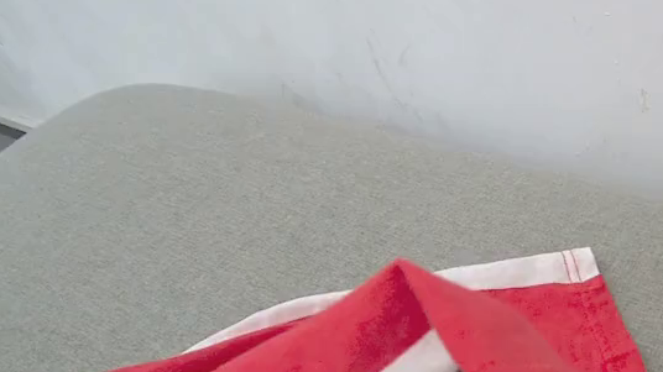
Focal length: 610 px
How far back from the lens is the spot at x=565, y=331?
From where the picture was taken, the spot at x=565, y=331 is about 281 mm away.
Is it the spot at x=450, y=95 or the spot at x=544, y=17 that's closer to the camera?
Out of the spot at x=450, y=95 and the spot at x=544, y=17, closest to the camera is the spot at x=544, y=17.
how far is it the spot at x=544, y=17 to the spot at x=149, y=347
The actual distance between the spot at x=544, y=17 and the spot at x=149, y=347 is close to 349 mm.
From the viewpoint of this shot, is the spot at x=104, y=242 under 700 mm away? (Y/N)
Y
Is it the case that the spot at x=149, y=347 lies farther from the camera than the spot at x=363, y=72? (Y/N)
N
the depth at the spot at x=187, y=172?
Along the camera's viewing axis, the spot at x=187, y=172 is 530 mm out.
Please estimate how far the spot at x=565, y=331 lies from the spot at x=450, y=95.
Taking depth into account, the spot at x=565, y=331 and the spot at x=450, y=95 are 335 mm apart.
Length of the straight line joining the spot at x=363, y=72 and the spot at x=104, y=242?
Measured point to point, the spot at x=363, y=72 and the spot at x=104, y=242 are 290 mm apart.
